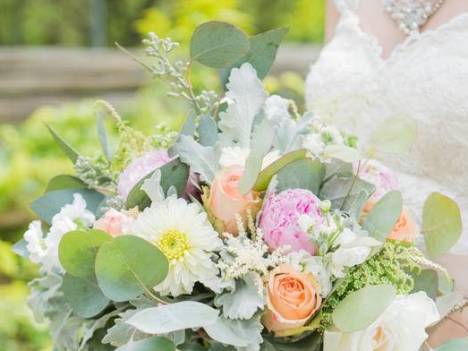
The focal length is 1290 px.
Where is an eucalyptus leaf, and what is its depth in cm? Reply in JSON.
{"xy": [174, 317], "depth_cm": 106.2}
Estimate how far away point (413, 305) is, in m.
1.095
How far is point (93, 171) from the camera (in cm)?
125.3
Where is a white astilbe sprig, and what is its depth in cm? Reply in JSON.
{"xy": [249, 254], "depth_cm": 109.6}
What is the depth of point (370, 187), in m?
1.157
